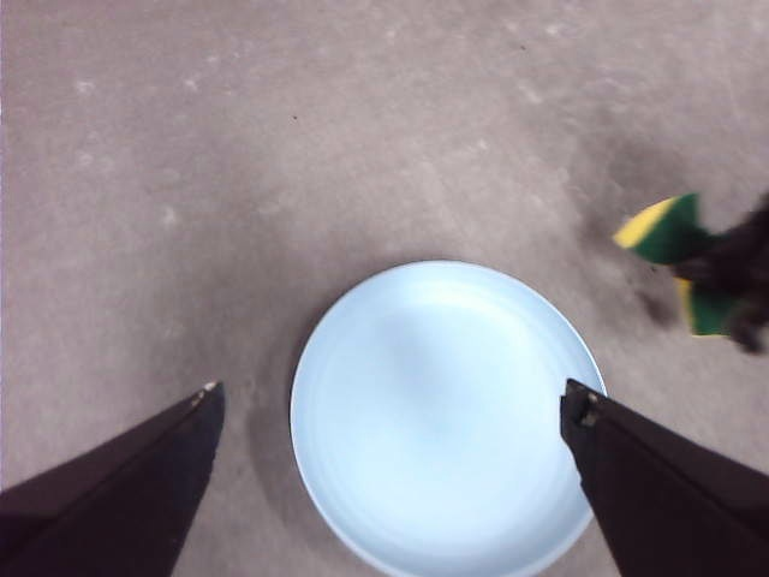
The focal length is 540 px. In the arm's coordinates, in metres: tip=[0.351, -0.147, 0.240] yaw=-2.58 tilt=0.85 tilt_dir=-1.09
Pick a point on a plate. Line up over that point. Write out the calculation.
Plate: at (436, 465)
Spot straight below the gripper: (362, 507)
Gap right in the picture: about 0.047 m
Gap up in the picture: about 0.025 m
Picture right, in the arm's axes = (cos(yaw), sin(yaw)) = (cos(-2.58), sin(-2.58)) = (-0.846, -0.533)
Picture up, in the arm's axes = (-sin(yaw), cos(yaw)) = (0.533, -0.846)
Move = gap right * picture right + gap up * picture up = 0.047 * (-0.846, -0.533) + 0.025 * (0.533, -0.846) = (-0.026, -0.046) m
New position = tip + move = (0.351, -0.147) + (-0.026, -0.046) = (0.325, -0.193) m
Length of the move = sqrt((-0.026)^2 + (-0.046)^2) = 0.053 m
Lined up already (within 0.02 m)? 0.053 >= 0.02, so no
